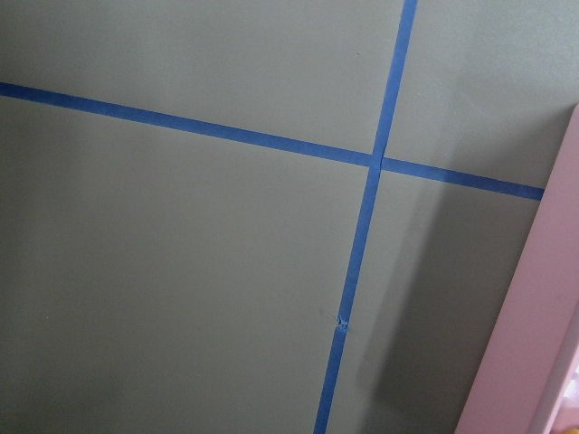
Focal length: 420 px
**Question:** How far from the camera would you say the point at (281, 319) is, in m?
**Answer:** 0.347

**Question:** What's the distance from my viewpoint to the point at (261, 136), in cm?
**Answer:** 33.1

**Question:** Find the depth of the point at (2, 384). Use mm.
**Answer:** 353

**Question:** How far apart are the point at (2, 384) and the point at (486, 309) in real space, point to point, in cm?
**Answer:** 41.0

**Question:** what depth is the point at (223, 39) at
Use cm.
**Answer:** 32.3

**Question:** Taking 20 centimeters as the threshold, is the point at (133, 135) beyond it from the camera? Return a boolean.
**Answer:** true

